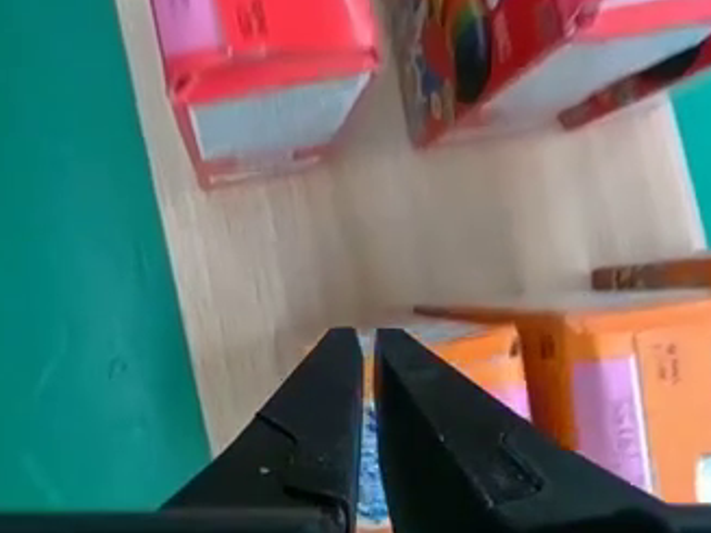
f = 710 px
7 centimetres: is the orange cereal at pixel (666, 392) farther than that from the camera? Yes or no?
yes
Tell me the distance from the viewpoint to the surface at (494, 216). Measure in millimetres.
261 millimetres
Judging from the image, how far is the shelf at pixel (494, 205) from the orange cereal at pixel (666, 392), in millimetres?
133 millimetres
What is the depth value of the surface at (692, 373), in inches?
5 inches
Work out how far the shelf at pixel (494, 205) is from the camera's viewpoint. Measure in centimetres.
26 centimetres
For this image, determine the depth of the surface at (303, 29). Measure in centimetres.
13 centimetres
